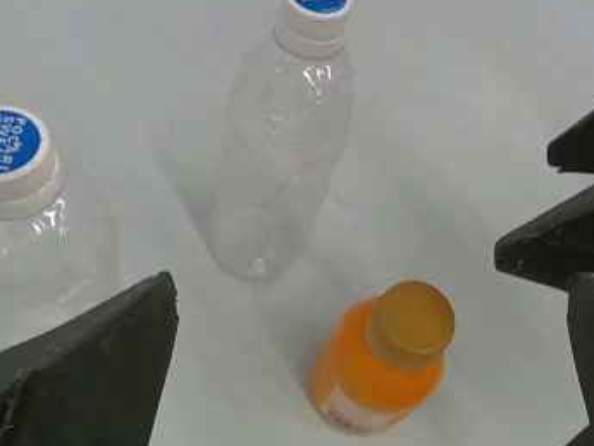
With pixel x increasing to the right, is the cap located at (x=2, y=152)'s x-coordinate minus the image centre's x positive or negative?
negative
Would a block dropped immediately to the image-left of the cap located at (x=2, y=152) crowd the space between the cap located at (x=2, y=152) and the bottle located at (x=381, y=365)?
no
When packing a bag, which of the bottle located at (x=381, y=365) or the cap located at (x=2, y=152) is the less bulky item to fit in?
the cap
If the bottle located at (x=381, y=365) and the cap located at (x=2, y=152) were towed in a line straight toward the camera, would the cap located at (x=2, y=152) be in front?
yes
Comparing closeness to the camera, which of these claims is accurate: the bottle located at (x=381, y=365) is nearer or the cap located at (x=2, y=152) is nearer?
the cap is nearer
